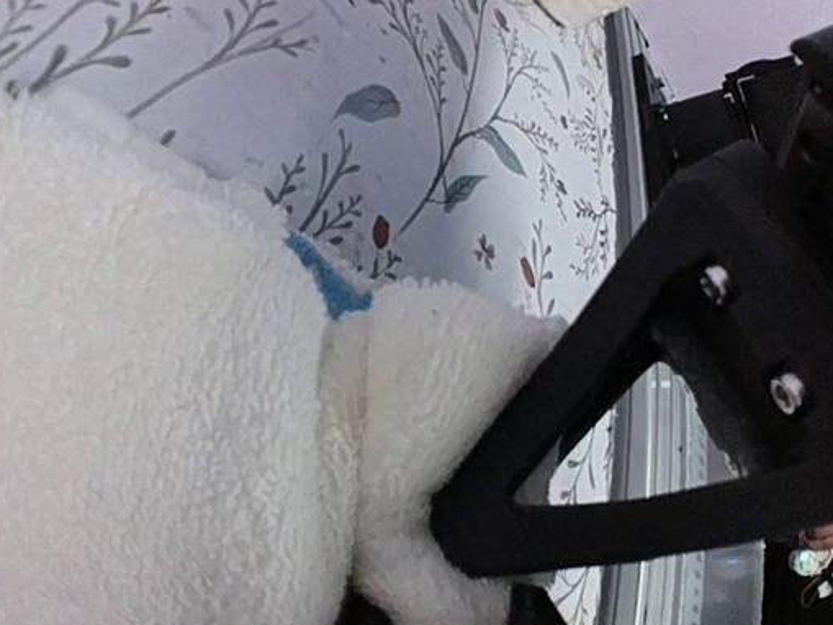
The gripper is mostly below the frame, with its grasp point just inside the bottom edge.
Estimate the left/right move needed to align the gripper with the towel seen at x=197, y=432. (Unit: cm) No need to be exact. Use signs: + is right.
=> -3
